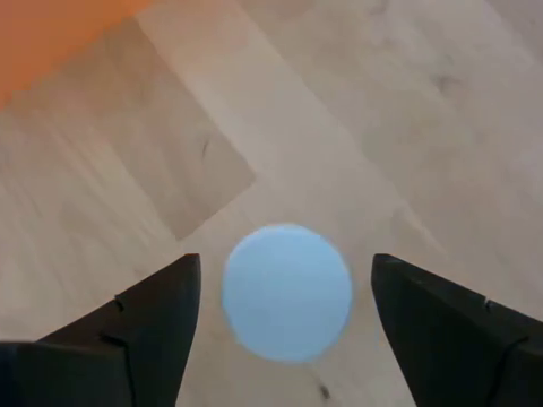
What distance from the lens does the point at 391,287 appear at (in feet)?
0.308

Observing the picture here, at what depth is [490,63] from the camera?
0.181 m

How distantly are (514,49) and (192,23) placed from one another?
158 millimetres

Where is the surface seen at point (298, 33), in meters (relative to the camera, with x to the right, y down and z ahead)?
(0.013, -0.085, 0.183)

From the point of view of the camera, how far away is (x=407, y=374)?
0.088 metres

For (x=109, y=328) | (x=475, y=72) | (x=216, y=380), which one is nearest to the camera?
(x=109, y=328)

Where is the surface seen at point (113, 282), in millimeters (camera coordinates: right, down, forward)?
(-73, 36, 163)

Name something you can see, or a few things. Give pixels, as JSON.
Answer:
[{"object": "upright white pill bottle", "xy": [289, 291]}]

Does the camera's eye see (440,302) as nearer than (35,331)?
Yes

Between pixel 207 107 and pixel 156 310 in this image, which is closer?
pixel 156 310

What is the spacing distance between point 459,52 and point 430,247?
96mm

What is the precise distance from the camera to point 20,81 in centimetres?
17.0

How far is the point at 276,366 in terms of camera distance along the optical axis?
0.159m

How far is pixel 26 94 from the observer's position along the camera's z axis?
17.6 centimetres

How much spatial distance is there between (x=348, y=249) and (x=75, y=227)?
0.128m

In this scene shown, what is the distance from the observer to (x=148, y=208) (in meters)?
0.169

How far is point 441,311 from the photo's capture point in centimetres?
7.4

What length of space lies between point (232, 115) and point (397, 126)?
79mm
